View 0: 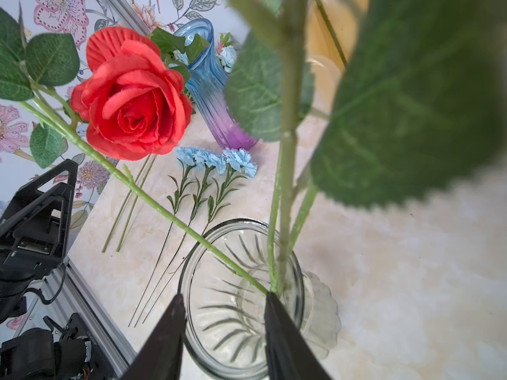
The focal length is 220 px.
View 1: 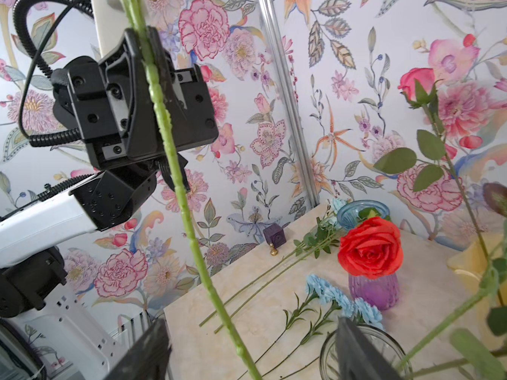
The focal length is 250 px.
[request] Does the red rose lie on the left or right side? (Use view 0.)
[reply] left
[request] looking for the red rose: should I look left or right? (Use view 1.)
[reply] right
